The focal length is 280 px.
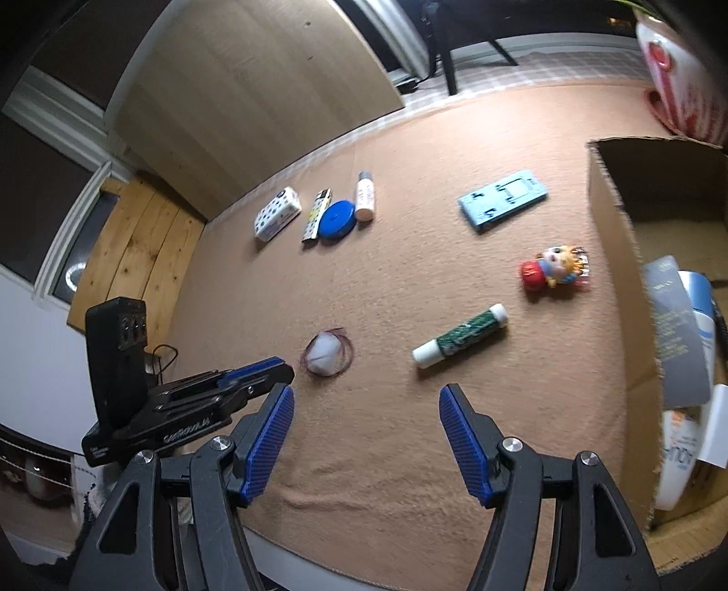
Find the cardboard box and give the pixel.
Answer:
(610,218)

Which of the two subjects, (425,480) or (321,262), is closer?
(425,480)

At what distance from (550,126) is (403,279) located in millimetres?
245

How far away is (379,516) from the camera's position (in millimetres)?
174

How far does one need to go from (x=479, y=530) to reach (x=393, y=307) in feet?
0.618

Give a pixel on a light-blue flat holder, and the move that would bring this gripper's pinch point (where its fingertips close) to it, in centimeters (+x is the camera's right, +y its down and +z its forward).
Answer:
(503, 200), offset (11.6, -13.5, 7.4)

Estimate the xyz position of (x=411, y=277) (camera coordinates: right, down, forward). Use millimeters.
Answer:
(39, -33, 236)

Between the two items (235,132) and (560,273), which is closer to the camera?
(560,273)

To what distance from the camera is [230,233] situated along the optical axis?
0.501m

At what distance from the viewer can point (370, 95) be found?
13.49 inches

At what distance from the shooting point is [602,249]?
0.492ft

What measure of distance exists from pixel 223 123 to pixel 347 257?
1.347 feet

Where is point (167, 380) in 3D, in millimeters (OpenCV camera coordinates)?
(-408, 134, 464)

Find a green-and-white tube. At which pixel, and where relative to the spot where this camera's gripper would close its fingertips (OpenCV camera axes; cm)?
(460, 336), offset (6.2, -2.3, 5.2)

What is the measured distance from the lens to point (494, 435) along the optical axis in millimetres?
78

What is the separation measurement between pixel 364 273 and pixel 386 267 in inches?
0.95

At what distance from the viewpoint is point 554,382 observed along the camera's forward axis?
0.485ft

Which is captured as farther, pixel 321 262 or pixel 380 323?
pixel 321 262

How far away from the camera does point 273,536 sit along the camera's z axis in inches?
8.36

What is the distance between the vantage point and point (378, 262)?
0.263 metres
